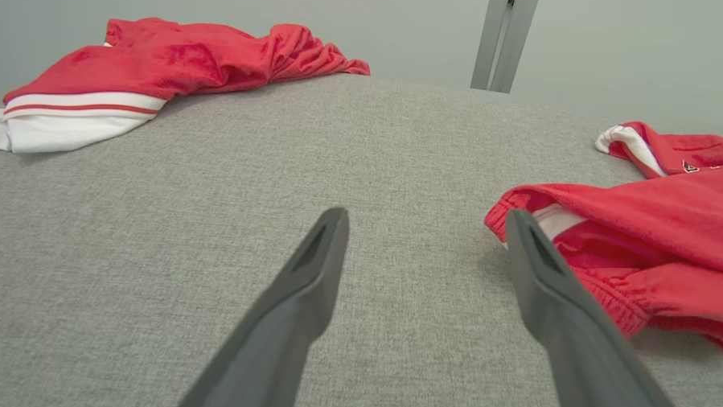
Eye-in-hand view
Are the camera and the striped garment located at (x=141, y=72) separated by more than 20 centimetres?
Yes.
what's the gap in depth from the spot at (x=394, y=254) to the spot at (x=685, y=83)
Around 44.7 centimetres.
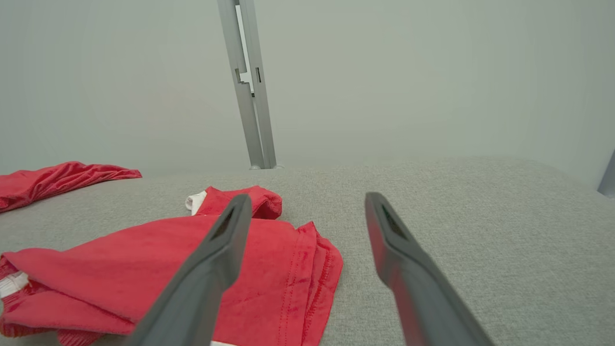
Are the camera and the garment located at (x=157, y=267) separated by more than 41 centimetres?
No.
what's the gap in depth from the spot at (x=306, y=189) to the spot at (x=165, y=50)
Around 28.8 centimetres.
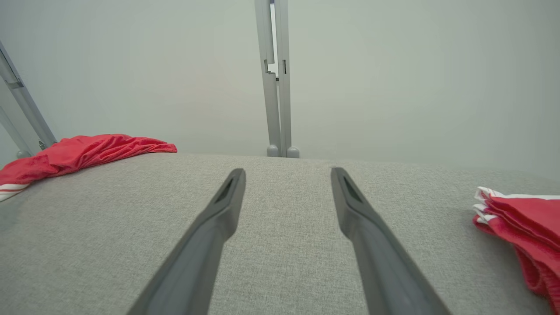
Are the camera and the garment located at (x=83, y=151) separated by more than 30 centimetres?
Yes.
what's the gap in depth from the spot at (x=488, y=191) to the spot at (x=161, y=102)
Around 50.2 centimetres.
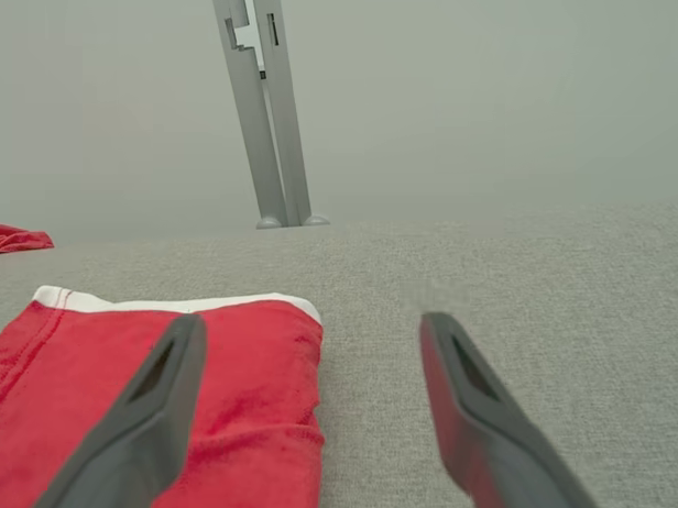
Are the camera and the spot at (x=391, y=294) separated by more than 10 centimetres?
Yes.
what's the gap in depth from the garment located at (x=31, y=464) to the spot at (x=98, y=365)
Around 4.3 centimetres.
